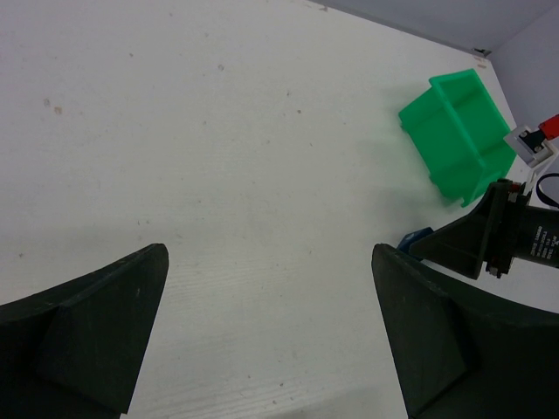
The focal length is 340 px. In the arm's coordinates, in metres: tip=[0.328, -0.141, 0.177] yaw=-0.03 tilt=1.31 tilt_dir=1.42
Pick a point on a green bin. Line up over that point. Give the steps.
Green bin: pixel (455, 124)
Spot straight below the gripper: (187, 320)
Offset right in the image ~ 0.314 m
Offset up in the image ~ 0.266 m
Image right, in the arm's axes = (cos(yaw), sin(yaw)) = (cos(-0.03), sin(-0.03)) = (1.000, -0.030)
Image up, in the arm's axes = (-sin(yaw), cos(yaw)) = (0.030, 1.000)
Move = offset right * image right + offset up * image up = 0.314 * (1.000, -0.030) + 0.266 * (0.030, 1.000) = (0.322, 0.257) m
Goal = tip + move = (0.328, -0.141) + (0.322, 0.257) = (0.650, 0.116) m
Length of the move = sqrt(0.322**2 + 0.257**2) = 0.412 m
Lined up before moving (within 0.02 m)? 0.412 >= 0.02, so no
